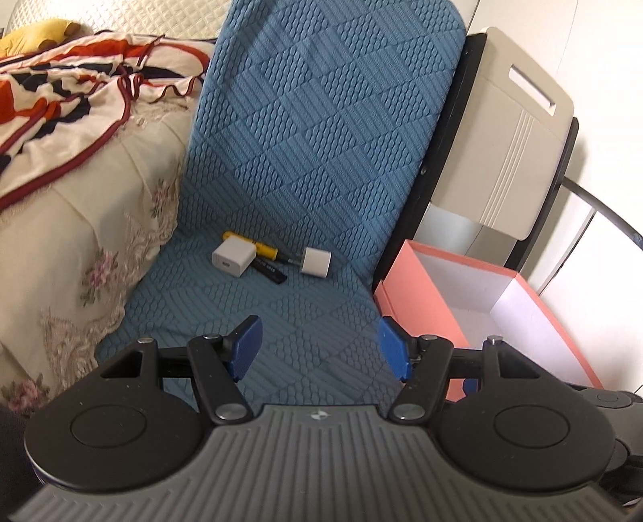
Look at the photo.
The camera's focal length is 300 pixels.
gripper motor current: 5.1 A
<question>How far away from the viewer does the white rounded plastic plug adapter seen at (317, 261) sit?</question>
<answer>Approx. 51.1 cm</answer>
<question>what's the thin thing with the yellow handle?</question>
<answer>it looks like a screwdriver</answer>
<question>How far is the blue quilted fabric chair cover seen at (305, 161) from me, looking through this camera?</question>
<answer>Approx. 45.7 cm</answer>
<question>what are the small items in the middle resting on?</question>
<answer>they're lying on a blue quilted fabric cover.</answer>
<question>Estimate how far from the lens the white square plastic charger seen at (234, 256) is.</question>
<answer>Approx. 44.6 cm</answer>
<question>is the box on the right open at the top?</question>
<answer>yes, it's open</answer>
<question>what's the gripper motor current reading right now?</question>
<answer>5.1 A</answer>
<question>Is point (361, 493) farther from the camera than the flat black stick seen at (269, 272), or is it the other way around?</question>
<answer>The flat black stick seen at (269, 272)</answer>
